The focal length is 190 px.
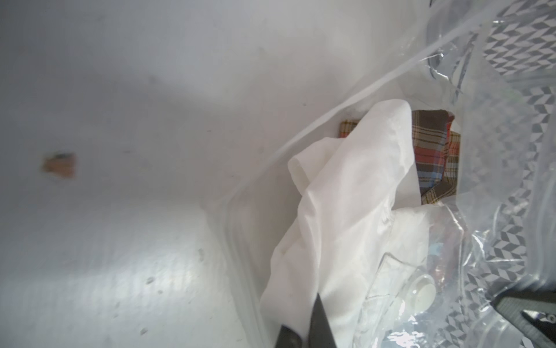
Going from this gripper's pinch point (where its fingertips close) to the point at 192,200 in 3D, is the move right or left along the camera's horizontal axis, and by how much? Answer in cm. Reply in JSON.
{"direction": "left", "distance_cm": 5.4}

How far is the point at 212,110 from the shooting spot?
4.51 inches

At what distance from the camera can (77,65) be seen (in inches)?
3.00

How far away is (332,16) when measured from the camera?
0.554 ft

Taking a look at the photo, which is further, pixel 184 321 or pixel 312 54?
pixel 312 54

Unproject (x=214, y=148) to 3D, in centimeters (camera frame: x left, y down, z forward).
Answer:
(4.2, -1.6, 11.9)

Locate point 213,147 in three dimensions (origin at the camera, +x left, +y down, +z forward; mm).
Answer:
(42, -17, 119)

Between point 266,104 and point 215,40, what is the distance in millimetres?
47

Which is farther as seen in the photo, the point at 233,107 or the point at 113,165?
the point at 233,107

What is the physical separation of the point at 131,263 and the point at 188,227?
0.030 m

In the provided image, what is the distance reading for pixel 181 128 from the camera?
10.5 centimetres

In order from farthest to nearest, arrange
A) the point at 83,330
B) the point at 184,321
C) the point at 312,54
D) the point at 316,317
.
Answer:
the point at 312,54 → the point at 184,321 → the point at 83,330 → the point at 316,317

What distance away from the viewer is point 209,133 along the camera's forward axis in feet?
0.380

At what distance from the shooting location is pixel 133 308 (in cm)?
10.5

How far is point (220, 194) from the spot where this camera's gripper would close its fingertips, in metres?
0.065

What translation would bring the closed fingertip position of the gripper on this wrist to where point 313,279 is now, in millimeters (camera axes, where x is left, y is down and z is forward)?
(-13, -10, -12)

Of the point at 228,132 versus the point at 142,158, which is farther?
the point at 228,132

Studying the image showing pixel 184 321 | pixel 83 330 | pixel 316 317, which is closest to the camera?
pixel 316 317

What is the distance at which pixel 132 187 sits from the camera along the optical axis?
96 mm

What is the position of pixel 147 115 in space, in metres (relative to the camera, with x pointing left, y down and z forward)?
(0.066, -0.028, 0.094)

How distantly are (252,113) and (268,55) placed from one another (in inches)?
1.55

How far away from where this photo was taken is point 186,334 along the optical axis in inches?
5.08

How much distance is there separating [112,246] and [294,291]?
90 mm

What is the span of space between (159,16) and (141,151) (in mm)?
60

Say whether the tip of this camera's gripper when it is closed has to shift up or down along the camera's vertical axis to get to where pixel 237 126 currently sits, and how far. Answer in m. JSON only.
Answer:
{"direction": "up", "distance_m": 0.082}

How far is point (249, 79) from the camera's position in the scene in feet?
0.417
